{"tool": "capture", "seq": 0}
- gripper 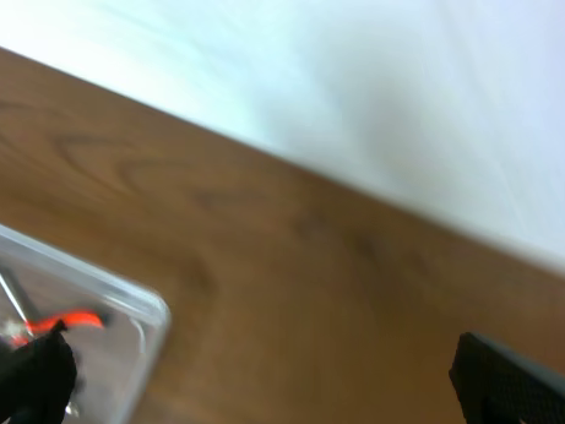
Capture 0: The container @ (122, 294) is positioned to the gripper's left.
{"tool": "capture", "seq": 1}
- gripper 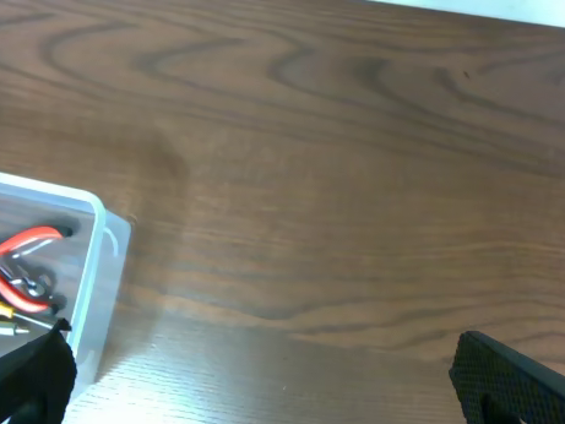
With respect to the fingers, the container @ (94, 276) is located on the left.
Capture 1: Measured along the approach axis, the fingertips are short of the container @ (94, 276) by 181 mm.
